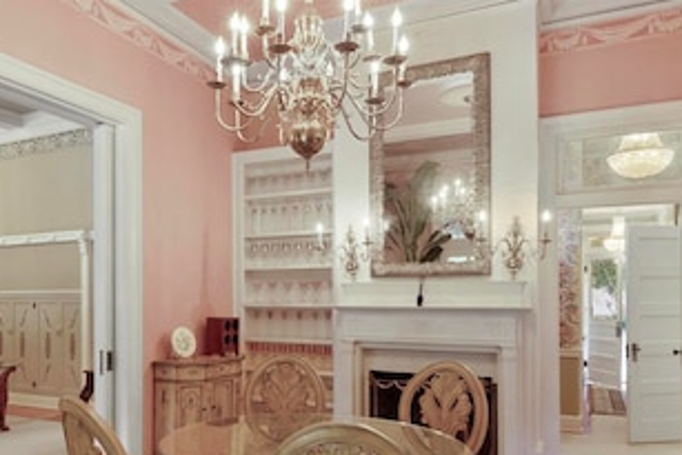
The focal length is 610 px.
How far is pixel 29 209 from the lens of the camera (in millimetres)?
6937

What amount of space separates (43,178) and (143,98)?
3312mm

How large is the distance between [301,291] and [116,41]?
8.50ft

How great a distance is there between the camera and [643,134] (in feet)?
16.0

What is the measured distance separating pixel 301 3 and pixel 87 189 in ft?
12.0

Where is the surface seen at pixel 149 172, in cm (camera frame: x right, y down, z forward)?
(-146, -41, 446)

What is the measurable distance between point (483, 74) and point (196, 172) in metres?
2.33

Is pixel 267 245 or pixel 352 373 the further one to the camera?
pixel 267 245

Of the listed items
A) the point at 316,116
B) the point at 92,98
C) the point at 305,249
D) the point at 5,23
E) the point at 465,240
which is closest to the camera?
the point at 316,116

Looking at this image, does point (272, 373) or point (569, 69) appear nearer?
point (272, 373)

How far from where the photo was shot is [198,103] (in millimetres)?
5140

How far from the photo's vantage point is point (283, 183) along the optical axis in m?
5.61

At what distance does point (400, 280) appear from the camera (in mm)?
4651

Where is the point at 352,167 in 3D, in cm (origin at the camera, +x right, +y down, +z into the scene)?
(5, -45, 488)

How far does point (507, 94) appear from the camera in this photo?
178 inches

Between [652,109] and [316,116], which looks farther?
[652,109]

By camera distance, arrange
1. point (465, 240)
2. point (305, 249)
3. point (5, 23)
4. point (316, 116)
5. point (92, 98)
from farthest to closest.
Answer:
1. point (305, 249)
2. point (465, 240)
3. point (92, 98)
4. point (5, 23)
5. point (316, 116)

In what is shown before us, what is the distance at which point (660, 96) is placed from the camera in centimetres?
472

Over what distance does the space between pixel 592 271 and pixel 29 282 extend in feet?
25.4

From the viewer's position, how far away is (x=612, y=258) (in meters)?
9.58

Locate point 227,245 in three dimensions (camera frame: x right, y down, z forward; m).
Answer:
(-1.06, 0.17, 5.41)

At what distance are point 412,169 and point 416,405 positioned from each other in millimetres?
1819

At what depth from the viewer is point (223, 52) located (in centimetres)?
246
